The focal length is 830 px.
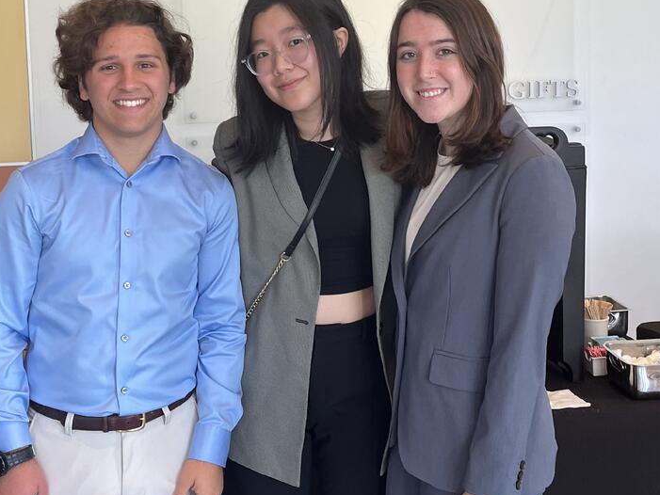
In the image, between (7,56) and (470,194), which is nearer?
(470,194)

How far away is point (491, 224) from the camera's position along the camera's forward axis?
56.5 inches

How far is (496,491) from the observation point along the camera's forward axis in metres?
1.40

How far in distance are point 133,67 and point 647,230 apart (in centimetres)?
272

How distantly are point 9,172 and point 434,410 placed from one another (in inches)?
91.8

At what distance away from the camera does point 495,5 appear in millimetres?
3443

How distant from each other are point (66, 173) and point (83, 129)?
1.77 metres

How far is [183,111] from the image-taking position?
3.31m

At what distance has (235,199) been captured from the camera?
1.76 m

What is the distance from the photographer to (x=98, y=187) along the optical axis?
5.16 feet

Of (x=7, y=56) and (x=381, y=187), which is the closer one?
(x=381, y=187)

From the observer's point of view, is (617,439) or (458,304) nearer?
(458,304)

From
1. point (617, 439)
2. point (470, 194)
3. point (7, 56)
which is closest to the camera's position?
point (470, 194)

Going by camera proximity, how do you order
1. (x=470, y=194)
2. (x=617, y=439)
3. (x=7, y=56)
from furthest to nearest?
(x=7, y=56) → (x=617, y=439) → (x=470, y=194)

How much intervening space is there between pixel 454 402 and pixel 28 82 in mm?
2409

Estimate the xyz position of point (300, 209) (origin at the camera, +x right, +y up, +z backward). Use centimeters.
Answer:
(-6, 8, -169)

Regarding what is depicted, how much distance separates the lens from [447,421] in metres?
1.49

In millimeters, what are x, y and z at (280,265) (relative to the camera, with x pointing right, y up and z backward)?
(-102, -38, -1693)

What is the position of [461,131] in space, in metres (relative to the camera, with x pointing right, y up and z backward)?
(0.24, 0.21, -1.52)

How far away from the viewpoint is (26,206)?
1.50 metres

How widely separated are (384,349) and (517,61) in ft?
7.09

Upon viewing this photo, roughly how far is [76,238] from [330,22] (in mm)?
688

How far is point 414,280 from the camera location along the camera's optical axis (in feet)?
5.07
